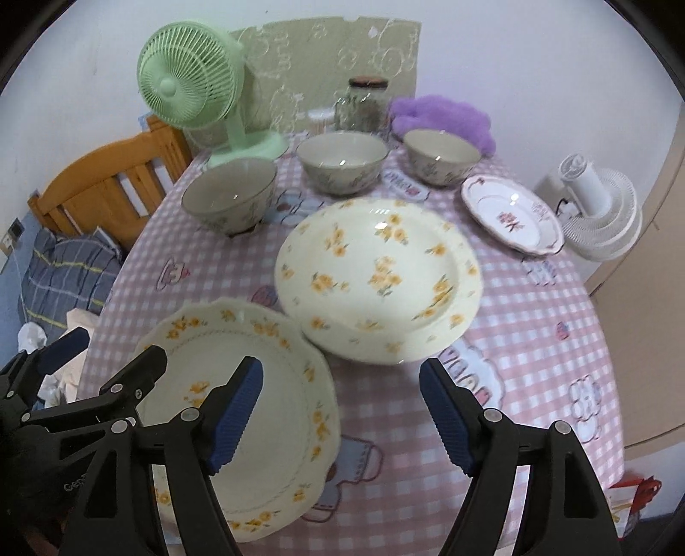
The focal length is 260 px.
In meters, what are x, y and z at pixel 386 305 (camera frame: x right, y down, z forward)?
(0.045, 0.012, 0.257)

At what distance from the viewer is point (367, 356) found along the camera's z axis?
0.660 ft

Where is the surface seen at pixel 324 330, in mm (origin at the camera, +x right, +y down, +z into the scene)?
(-13, 31, 215)

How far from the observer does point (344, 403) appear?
212 mm

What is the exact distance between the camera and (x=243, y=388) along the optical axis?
0.299 feet

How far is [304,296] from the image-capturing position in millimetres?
236

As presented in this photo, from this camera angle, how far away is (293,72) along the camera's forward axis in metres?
0.403

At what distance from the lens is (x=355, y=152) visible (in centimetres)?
36.1

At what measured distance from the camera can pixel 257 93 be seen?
43.7 cm

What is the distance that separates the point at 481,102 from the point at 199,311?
0.683 metres

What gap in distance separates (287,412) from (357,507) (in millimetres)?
102

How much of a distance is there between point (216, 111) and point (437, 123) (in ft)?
1.327

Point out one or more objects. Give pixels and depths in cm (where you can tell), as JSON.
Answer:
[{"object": "flat yellow-flowered plate", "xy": [253, 424]}, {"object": "white fan", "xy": [600, 210]}, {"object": "small pink-rimmed plate", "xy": [512, 216], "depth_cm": 33.7}, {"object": "deep yellow-flowered plate", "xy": [381, 278], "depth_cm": 27.7}]

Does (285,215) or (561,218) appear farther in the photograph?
(561,218)

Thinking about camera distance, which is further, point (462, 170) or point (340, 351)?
point (462, 170)

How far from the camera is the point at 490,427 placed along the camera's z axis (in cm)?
6.5

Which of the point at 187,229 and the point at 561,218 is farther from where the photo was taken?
the point at 561,218

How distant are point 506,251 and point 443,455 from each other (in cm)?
26.9
